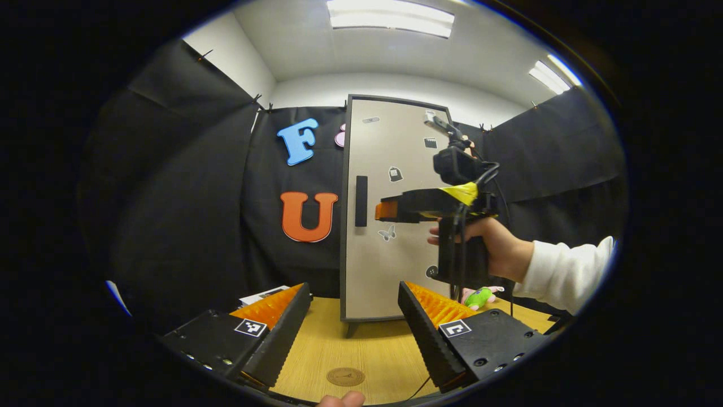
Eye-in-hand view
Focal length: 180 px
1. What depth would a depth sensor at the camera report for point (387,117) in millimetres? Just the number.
510
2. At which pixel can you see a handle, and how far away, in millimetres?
(361,200), 465 mm
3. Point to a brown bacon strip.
no brown bacon strip visible
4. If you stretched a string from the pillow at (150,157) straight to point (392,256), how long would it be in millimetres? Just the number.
not found
